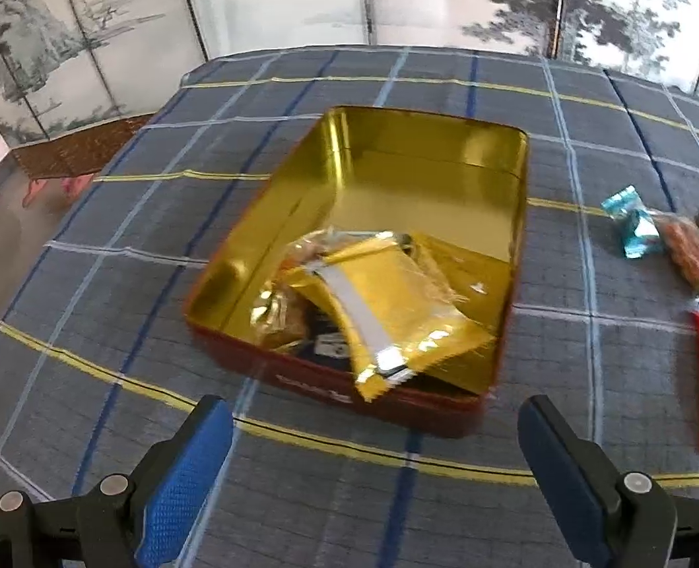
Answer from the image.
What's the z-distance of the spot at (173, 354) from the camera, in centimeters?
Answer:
26.2 centimetres
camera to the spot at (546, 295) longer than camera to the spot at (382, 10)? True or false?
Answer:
false
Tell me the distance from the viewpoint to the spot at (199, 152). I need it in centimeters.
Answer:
41.9 centimetres
